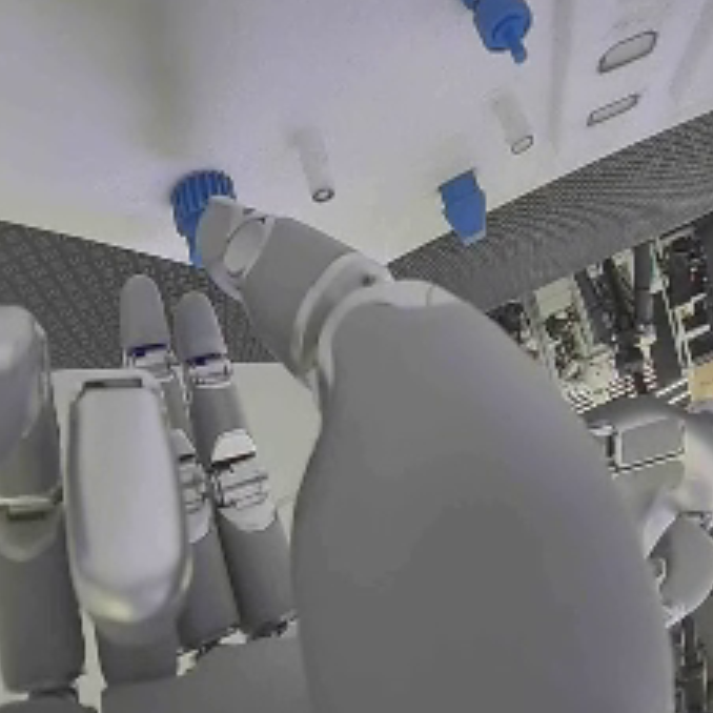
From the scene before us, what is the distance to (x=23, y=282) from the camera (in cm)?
15.0

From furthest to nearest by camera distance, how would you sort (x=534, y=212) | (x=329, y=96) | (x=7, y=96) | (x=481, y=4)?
(x=534, y=212) > (x=329, y=96) > (x=481, y=4) > (x=7, y=96)

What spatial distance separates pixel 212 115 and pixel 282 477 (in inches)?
44.99

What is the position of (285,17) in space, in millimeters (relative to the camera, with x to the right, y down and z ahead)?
(-16, -66, 90)

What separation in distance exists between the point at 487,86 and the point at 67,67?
0.132 metres

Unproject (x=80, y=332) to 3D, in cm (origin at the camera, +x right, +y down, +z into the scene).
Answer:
(-16.3, -1.3, 22.0)

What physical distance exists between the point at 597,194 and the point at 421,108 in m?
0.225

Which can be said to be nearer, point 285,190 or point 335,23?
point 335,23

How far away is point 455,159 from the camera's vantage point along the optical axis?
18.4 centimetres

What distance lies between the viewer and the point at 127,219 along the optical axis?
14.1 cm

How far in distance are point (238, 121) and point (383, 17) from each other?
0.048 metres

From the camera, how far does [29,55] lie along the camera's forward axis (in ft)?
0.219

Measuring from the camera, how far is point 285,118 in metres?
0.124

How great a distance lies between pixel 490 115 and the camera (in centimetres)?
15.8

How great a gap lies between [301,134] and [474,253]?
23.8 cm

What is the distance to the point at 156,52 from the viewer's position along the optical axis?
0.275ft

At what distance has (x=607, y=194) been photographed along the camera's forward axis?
0.300 metres

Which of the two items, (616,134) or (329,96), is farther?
(616,134)

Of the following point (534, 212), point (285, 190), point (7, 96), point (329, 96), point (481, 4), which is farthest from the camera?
point (534, 212)

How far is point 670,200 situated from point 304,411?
1052 millimetres

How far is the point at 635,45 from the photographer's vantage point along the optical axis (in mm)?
121

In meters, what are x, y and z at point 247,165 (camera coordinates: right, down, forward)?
(-0.037, -0.053, 0.139)

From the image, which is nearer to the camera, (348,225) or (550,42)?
(550,42)
